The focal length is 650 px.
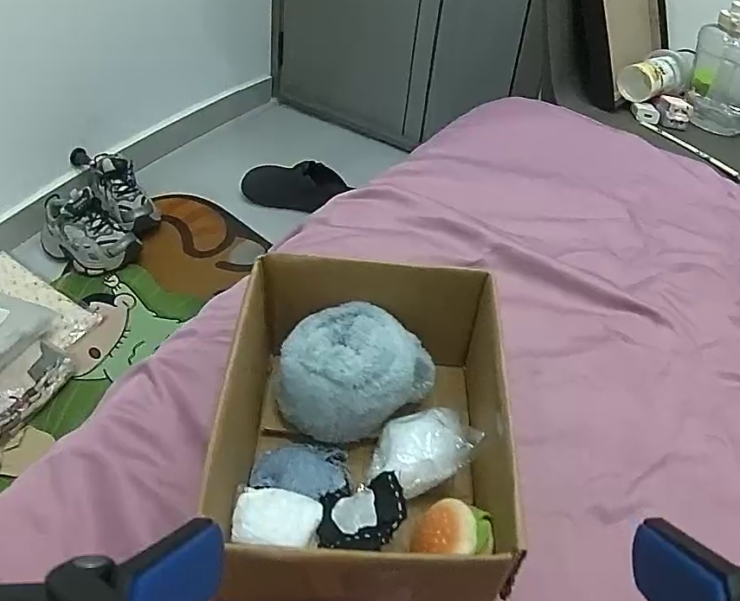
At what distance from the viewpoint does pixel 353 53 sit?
1575 millimetres

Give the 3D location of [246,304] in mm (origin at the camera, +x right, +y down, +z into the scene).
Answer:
(-73, 2, 379)

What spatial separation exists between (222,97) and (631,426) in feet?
4.842

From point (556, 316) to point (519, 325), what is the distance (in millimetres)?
34

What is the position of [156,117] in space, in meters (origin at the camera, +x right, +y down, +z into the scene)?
(-0.529, -0.458, 1.490)

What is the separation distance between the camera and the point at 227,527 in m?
0.317

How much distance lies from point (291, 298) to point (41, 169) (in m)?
1.121

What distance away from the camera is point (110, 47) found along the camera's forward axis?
1277mm

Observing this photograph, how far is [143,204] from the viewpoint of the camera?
1265 mm

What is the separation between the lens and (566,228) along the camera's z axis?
601 millimetres

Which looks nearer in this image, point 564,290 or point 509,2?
point 564,290

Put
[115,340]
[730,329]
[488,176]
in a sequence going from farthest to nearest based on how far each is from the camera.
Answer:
[115,340] > [488,176] > [730,329]

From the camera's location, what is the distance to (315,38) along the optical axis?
1620 mm

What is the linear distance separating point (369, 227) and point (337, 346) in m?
0.215

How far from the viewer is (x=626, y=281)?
551mm

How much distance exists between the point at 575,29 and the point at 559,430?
0.689m

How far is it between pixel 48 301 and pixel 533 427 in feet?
3.237

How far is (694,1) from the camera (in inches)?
40.35

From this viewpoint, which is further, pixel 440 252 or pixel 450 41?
pixel 450 41

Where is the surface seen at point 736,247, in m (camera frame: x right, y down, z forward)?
(0.387, -0.065, 0.606)

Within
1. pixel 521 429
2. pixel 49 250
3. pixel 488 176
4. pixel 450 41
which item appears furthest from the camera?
pixel 450 41

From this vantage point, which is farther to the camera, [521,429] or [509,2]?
[509,2]

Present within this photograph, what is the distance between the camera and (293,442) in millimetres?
415
